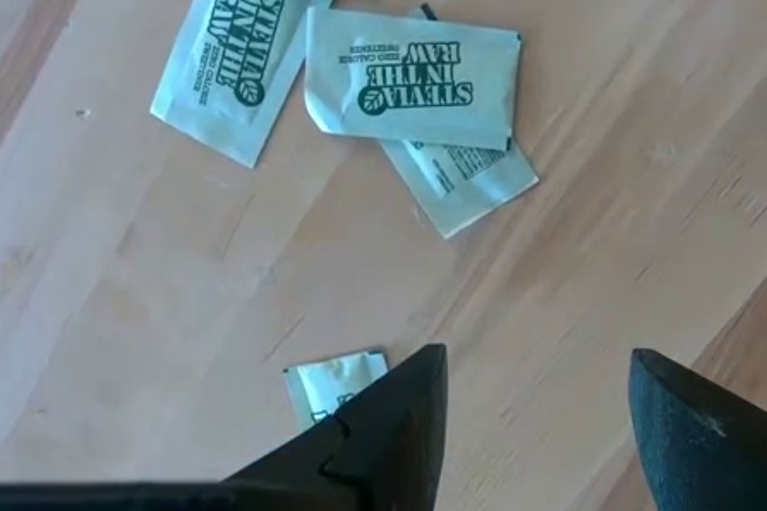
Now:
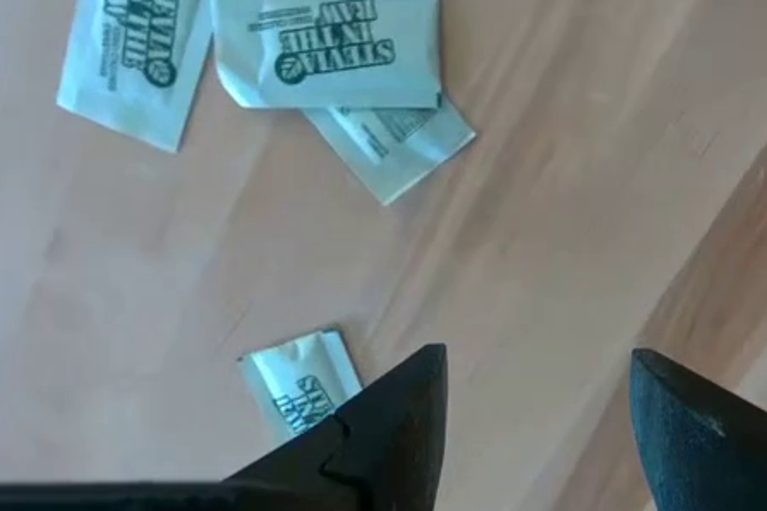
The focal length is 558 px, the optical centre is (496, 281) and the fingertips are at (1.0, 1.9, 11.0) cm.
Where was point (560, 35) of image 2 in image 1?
[630, 95]
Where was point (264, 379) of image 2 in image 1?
[306, 392]
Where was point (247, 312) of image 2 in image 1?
[298, 327]
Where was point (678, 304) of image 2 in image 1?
[718, 361]
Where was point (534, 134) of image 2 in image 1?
[595, 185]
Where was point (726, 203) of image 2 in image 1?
out of view
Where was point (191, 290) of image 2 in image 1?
[248, 300]
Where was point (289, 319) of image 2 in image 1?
[337, 337]
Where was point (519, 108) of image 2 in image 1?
[583, 160]
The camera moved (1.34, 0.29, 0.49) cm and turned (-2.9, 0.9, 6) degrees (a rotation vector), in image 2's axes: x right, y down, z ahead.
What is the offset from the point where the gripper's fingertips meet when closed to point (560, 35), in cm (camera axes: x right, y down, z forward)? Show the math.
Match in image 1: (630, 95)
Lens distortion: small
With the camera's turn undone = (630, 95) rotated by (2.9, -0.9, -6) degrees = (601, 51)
Shift in x = 601 − 560 = 41 px
Pixels from centre = 601 − 496 = 105 px
Depth = (focal length × move right − pixels from centre × move ahead) / shift = (558 × 1.34 − 105 × 0.49) / 41 = (747.72 − 51.45) / 41 = 696.27 / 41 = 17.0 cm
Right of the camera = (x − centre x) × depth / focal length = (560 − 496) × 17.0 / 558 = 1.9 cm
Down from the camera = (y − centre y) × depth / focal length = (35 − 281) × 17.0 / 558 = -7.5 cm
From the fingertips = (right, down, depth) − fingertips = (1.9, -7.5, 17.0) − (1.0, 1.9, 11.0) = (0.9, -9.4, 6.0) cm
Between the fingers? no
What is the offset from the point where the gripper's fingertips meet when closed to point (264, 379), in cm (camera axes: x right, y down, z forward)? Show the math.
Match in image 1: (306, 392)
Lens distortion: small
With the camera's turn undone = (306, 392) rotated by (2.9, -0.9, -6) degrees = (309, 383)
Shift in x = 309 − 264 = 45 px
Pixels from centre = 309 − 496 = -187 px
Depth = (focal length × move right − pixels from centre × move ahead) / shift = (558 × 1.34 − (-187) × 0.49) / 45 = (747.72 − (-91.63)) / 45 = 839.35 / 45 = 18.7 cm
Right of the camera = (x − centre x) × depth / focal length = (264 − 496) × 18.7 / 558 = -7.8 cm
Down from the camera = (y − centre y) × depth / focal length = (379 − 281) × 18.7 / 558 = 3.3 cm
From the fingertips = (right, down, depth) − fingertips = (-7.8, 3.3, 18.7) − (1.0, 1.9, 11.0) = (-8.8, 1.4, 7.7) cm
Between the fingers? no
